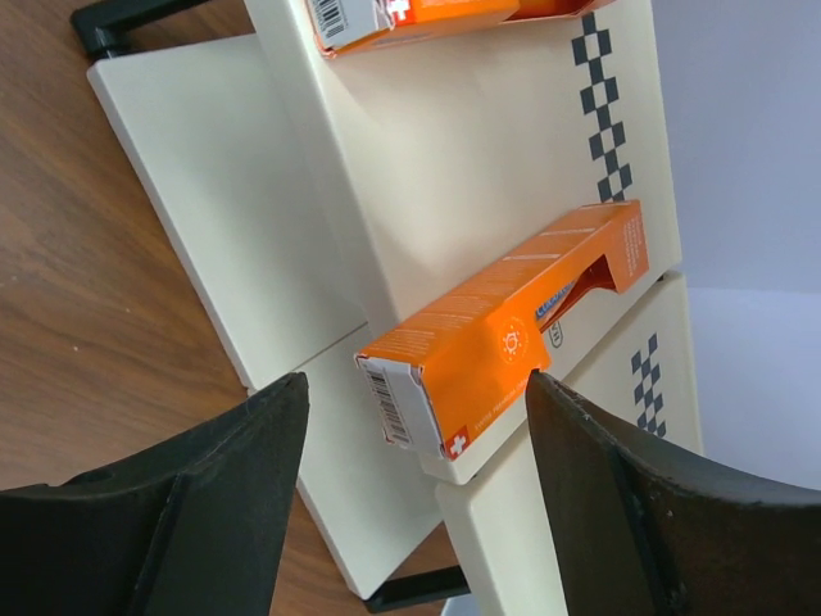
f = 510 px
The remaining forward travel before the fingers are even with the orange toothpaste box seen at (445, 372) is 0.5 centimetres.
